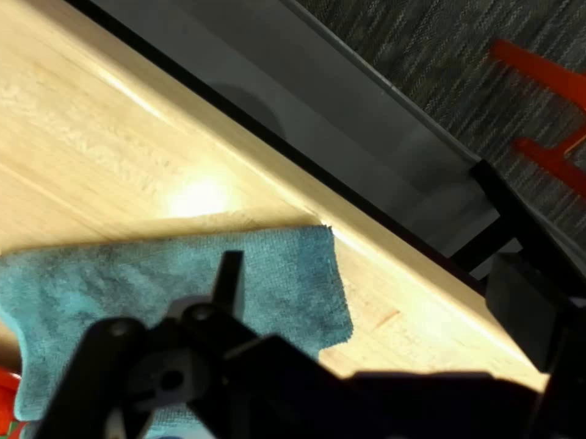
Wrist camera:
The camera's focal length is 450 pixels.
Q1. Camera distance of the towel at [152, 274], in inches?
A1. approximately 10.1 inches

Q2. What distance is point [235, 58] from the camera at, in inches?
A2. approximately 46.3 inches

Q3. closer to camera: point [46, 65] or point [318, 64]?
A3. point [46, 65]

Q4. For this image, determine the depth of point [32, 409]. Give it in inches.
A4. approximately 10.0 inches

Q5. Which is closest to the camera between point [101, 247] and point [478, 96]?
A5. point [101, 247]

